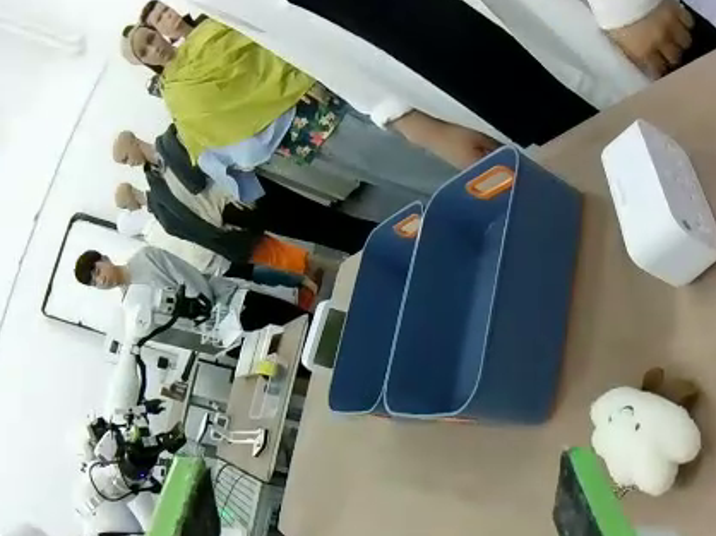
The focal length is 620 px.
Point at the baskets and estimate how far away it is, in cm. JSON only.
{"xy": [492, 317], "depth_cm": 54.6}
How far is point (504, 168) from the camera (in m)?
0.664
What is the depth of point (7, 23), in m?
4.207
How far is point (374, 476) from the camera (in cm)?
87.7
